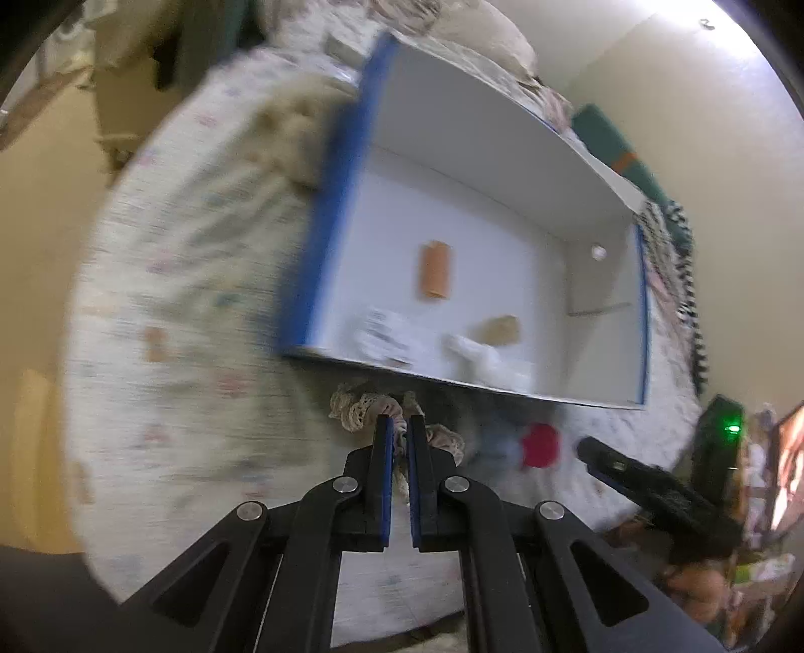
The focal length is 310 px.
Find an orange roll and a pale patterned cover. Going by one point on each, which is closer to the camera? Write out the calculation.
Orange roll: at (435, 269), depth ≈ 26.6 cm
Pale patterned cover: at (176, 301), depth ≈ 17.9 cm
Comparison: 17.9 < 26.6
Closer: pale patterned cover
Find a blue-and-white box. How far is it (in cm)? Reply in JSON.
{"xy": [321, 241], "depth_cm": 12.3}
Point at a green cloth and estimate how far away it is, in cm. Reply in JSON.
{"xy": [615, 146], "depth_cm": 93.5}
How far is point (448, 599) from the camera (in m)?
0.197
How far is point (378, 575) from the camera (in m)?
0.180
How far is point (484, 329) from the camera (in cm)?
29.2
